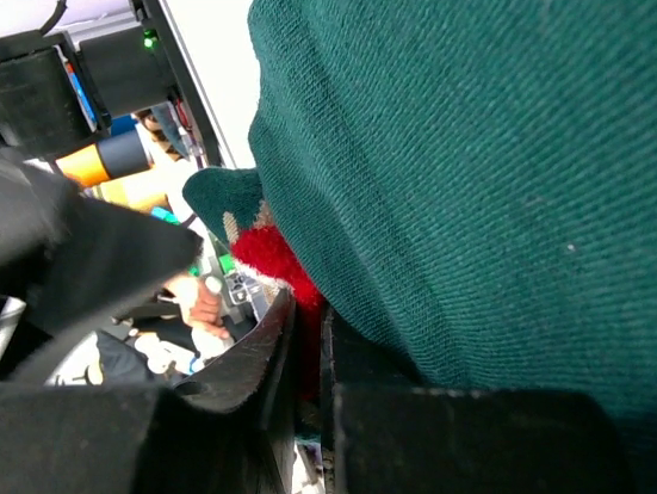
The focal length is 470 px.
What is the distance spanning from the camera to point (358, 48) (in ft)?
0.277

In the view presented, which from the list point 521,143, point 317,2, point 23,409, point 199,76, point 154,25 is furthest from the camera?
point 154,25

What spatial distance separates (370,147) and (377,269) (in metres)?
0.025

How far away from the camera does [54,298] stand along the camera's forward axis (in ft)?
0.610

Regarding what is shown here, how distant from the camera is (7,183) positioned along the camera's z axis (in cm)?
12.0

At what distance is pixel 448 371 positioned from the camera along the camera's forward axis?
3.62 inches

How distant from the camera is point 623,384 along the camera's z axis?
0.202ft

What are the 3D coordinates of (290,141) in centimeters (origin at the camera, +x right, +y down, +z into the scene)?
(-0.9, -2.6, 11.3)

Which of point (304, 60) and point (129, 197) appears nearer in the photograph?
point (304, 60)

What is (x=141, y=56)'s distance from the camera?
363mm

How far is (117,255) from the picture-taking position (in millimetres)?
181

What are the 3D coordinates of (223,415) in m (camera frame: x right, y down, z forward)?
(-0.012, 0.020, 0.055)

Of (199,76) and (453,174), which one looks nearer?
(453,174)

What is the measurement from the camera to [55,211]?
0.382ft

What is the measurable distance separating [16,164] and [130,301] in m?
0.069

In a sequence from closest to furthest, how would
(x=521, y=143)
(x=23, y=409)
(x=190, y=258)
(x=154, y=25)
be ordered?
(x=23, y=409) < (x=521, y=143) < (x=190, y=258) < (x=154, y=25)

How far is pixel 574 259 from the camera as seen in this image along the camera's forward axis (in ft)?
0.207

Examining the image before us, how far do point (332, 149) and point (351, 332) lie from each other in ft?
0.131

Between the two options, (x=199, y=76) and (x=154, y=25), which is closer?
(x=199, y=76)

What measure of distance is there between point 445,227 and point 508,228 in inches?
0.49

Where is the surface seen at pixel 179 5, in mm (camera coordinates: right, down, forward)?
(-95, -154, 293)

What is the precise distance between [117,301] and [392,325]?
0.395 feet
